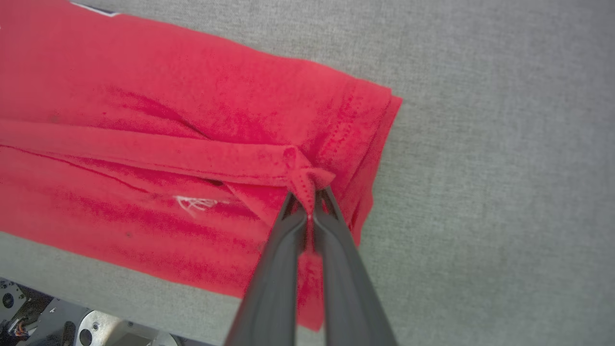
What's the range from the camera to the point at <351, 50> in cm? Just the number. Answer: 12.5
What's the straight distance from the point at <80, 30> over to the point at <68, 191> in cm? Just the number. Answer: 9.2
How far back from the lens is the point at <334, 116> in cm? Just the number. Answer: 11.2
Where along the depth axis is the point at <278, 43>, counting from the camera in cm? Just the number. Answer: 12.6
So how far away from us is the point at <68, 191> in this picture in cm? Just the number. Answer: 13.0
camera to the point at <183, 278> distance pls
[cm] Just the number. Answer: 13.0
